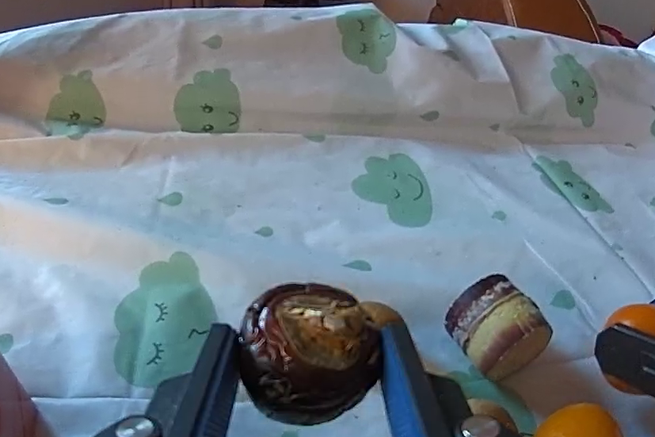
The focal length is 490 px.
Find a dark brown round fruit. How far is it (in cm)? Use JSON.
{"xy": [310, 358], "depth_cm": 10.5}
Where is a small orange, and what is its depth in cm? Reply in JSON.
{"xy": [583, 429], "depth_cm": 12.1}
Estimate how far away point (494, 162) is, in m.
0.295
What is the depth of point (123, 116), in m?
0.296
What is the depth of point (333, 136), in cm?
30.5
